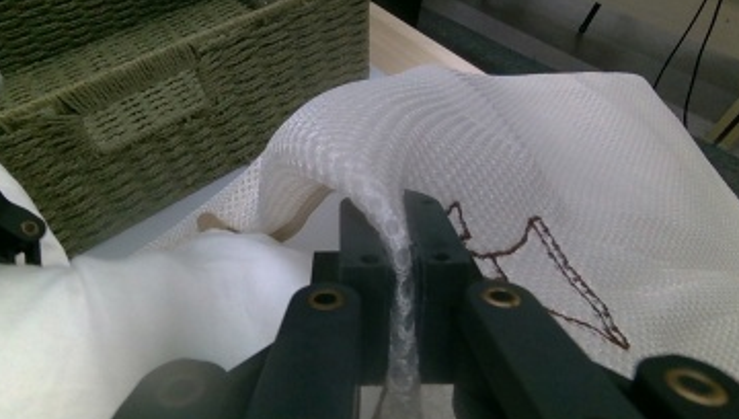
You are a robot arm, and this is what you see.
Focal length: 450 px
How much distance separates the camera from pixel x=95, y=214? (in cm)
About 30.5 cm from the camera.

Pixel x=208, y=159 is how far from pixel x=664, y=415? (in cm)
~33.7 cm

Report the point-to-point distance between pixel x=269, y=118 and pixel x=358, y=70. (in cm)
Just about 9.2 cm.

